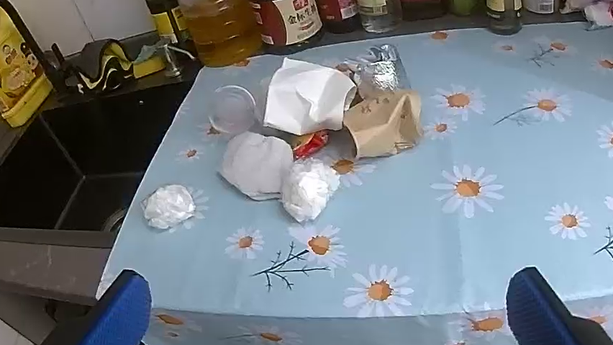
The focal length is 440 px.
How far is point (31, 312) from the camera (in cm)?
74.0
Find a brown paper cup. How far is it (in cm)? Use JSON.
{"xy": [385, 125], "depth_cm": 41.6}
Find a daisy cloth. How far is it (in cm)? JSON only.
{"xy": [475, 253], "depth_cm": 35.7}
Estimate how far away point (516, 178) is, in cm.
40.1
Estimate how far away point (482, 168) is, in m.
0.421
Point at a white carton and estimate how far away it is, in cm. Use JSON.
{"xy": [306, 96], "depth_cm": 45.6}
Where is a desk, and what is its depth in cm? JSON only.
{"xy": [583, 136], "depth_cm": 41.7}
